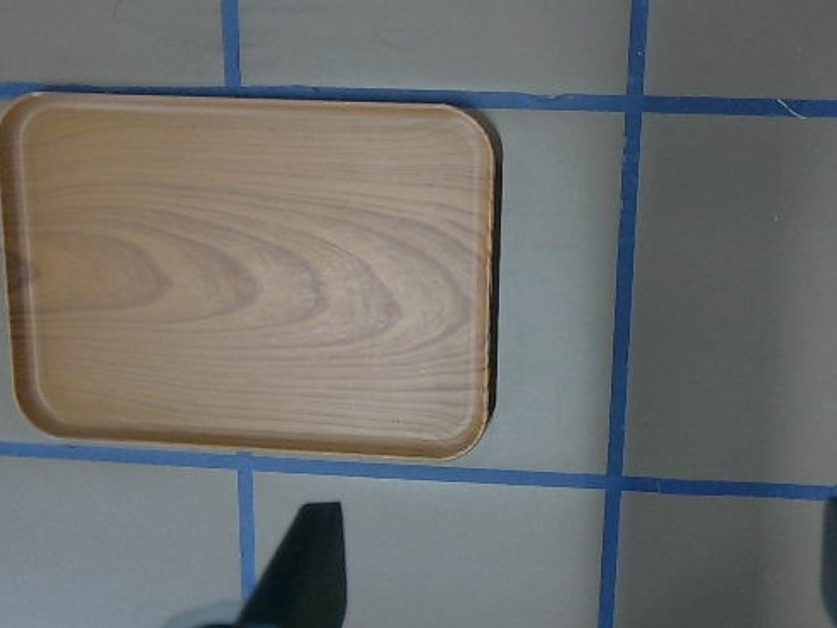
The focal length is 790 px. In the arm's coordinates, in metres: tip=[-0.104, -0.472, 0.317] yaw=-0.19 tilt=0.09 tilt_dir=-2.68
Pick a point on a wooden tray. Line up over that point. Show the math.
Wooden tray: pixel (243, 272)
Spot straight below the gripper: (574, 247)
Error right in the image ≈ -0.207 m
Error up in the image ≈ -0.015 m
Image right, in the arm's axes = (cos(yaw), sin(yaw)) = (cos(-0.19), sin(-0.19)) = (0.982, -0.189)
Image up, in the arm's axes = (-sin(yaw), cos(yaw)) = (0.189, 0.982)
Move = error right * image right + error up * image up = -0.207 * (0.982, -0.189) + (-0.015) * (0.189, 0.982) = (-0.206, 0.024) m
New position = tip + move = (-0.104, -0.472) + (-0.206, 0.024) = (-0.310, -0.448) m
Length of the move = sqrt((-0.206)^2 + 0.024^2) = 0.207 m
Already lined up (within 0.02 m)? 0.207 >= 0.02, so no
